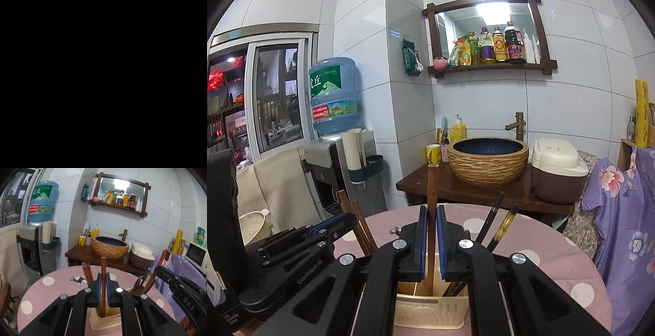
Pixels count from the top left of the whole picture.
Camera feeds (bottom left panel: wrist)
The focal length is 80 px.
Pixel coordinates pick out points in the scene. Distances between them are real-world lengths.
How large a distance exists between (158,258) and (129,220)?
593 millimetres

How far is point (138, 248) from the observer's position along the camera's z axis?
0.594 m

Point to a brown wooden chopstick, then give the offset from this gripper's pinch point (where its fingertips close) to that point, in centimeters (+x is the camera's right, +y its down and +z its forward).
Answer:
(103, 271), offset (0.0, -1.0, -1.3)

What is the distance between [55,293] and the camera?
0.283 metres

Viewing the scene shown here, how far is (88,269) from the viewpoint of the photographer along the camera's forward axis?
146 millimetres

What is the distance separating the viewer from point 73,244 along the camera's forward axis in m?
0.810

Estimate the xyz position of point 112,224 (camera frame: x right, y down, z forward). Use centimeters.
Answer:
(11.7, -39.4, 96.8)

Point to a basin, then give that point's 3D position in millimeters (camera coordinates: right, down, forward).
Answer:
(110, 246), at (52, -62, 637)

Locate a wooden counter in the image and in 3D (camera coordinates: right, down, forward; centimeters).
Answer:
(80, 253), at (-21.8, -1.2, 72.3)

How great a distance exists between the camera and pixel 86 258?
66.4 centimetres

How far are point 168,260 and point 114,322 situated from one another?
1.063m

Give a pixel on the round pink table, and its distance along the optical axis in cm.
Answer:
(51,289), 29.3 cm

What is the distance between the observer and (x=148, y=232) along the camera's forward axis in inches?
37.27

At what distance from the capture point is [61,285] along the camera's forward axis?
338 mm

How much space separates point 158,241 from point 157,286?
0.689 meters

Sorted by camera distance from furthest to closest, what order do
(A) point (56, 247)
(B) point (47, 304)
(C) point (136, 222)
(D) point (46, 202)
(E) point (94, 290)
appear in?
(C) point (136, 222)
(A) point (56, 247)
(D) point (46, 202)
(B) point (47, 304)
(E) point (94, 290)

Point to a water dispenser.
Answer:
(32, 250)

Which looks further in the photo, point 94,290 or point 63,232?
point 63,232

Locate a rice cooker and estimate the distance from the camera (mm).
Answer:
(141, 256), 582 mm

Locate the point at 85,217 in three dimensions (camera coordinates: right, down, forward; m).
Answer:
(-0.238, -0.489, 0.946)

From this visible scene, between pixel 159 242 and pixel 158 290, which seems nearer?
pixel 158 290

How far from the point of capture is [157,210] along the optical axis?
80.0 centimetres

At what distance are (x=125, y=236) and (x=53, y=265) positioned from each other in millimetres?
928
